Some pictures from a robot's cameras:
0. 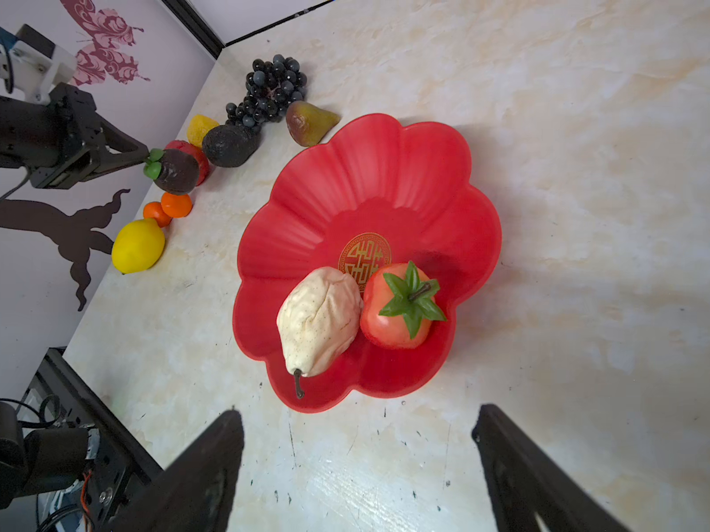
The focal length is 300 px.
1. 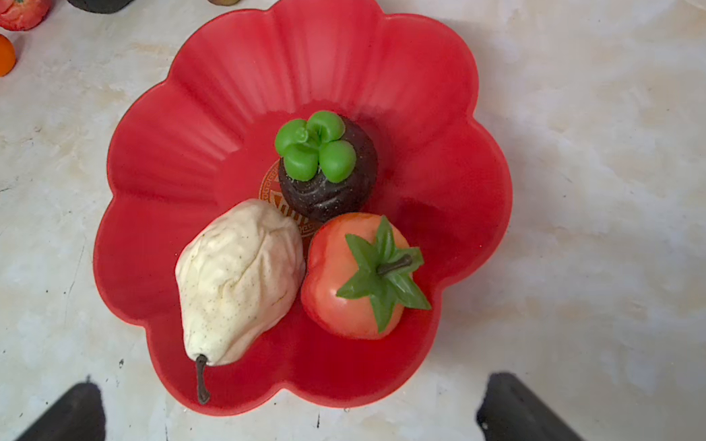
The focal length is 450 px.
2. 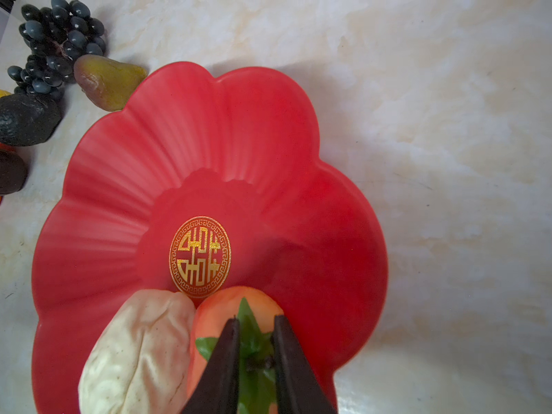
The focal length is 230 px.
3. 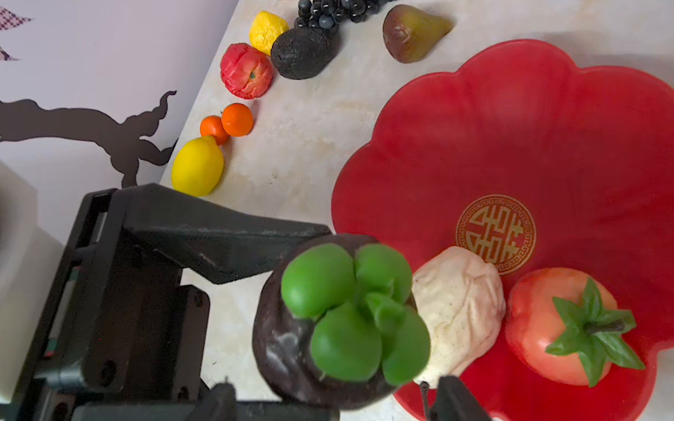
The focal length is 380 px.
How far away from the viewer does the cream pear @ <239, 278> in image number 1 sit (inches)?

9.2

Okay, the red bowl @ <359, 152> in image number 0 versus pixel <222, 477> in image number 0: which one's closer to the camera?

pixel <222, 477> in image number 0

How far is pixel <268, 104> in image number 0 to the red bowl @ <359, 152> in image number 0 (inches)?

8.3

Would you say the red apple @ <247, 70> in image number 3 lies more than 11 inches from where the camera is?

Yep.

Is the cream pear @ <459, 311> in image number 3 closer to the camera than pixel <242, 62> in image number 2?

Nope.

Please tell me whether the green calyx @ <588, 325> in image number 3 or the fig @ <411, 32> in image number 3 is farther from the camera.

fig

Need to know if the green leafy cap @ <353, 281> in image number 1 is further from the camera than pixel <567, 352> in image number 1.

Nope.

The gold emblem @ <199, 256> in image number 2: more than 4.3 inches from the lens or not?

Yep.

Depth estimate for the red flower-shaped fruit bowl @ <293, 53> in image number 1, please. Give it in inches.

12.6

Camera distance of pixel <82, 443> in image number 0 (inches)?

15.0

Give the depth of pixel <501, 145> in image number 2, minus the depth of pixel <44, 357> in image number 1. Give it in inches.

-7.1

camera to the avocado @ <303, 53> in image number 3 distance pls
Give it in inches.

17.7

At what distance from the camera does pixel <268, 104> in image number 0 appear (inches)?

17.1

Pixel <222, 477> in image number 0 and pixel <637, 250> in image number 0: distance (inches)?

10.3

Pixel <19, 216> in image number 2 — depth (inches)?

11.2

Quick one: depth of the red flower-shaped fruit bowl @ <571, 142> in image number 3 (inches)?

10.7

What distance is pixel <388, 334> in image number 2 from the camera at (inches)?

5.5

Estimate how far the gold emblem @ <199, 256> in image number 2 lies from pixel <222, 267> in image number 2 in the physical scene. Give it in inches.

0.9

